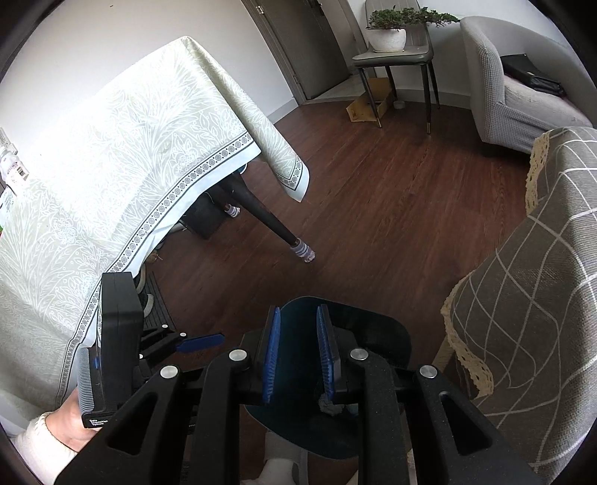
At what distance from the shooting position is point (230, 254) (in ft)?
3.147

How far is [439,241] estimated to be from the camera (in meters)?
0.611

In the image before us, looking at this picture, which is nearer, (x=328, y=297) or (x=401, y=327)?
(x=401, y=327)

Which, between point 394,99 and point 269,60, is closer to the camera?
point 394,99

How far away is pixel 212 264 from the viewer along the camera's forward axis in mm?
969

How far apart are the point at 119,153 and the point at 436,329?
29.73 inches

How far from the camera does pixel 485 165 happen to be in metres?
0.675

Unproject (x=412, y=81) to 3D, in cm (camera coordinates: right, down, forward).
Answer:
(76.7, -113.4, 106.9)

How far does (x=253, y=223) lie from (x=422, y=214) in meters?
0.699

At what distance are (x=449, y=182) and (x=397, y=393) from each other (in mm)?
909

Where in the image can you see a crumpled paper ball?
[328, 406]

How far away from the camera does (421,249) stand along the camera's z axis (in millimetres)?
625

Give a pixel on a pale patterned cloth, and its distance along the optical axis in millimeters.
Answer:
[112,168], 250 millimeters

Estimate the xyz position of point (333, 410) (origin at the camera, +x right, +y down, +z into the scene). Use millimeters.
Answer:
(84, 375, 442)

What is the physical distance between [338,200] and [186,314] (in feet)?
2.585

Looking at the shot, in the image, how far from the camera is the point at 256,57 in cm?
140.8

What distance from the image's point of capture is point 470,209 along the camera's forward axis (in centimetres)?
61.4

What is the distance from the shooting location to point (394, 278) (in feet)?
2.014
